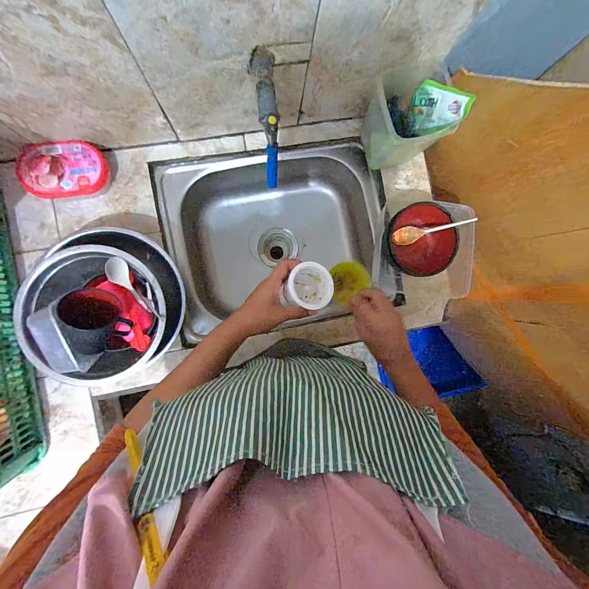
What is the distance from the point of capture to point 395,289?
25.84 inches

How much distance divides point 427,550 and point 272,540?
8.5cm

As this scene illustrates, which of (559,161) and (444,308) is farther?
(444,308)

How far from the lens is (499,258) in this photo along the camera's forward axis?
0.699 meters

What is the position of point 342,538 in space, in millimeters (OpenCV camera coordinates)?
(27, 139, 163)

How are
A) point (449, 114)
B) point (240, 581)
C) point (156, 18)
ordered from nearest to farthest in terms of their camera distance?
point (240, 581) < point (156, 18) < point (449, 114)

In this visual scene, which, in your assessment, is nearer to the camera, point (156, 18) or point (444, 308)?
point (156, 18)

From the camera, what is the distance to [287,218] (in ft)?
2.585

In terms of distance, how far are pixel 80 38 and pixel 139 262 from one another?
294mm

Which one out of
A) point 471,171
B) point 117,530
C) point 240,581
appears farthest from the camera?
point 471,171

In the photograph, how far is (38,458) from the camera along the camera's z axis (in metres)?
0.557

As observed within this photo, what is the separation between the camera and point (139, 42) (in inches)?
14.60

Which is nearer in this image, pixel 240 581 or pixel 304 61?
pixel 240 581

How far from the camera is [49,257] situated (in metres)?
0.480

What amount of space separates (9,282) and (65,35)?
0.462 m

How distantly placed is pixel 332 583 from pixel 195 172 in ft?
2.217

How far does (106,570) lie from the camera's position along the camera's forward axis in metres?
0.154

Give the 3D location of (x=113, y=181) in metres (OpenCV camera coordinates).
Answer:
(-0.373, -0.233, 0.591)

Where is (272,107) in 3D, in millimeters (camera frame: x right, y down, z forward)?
(-33, -288, 441)

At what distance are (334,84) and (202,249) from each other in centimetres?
43.5

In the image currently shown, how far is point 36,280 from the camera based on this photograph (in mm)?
466

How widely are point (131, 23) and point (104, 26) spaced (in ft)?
0.107

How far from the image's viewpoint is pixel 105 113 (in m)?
0.488
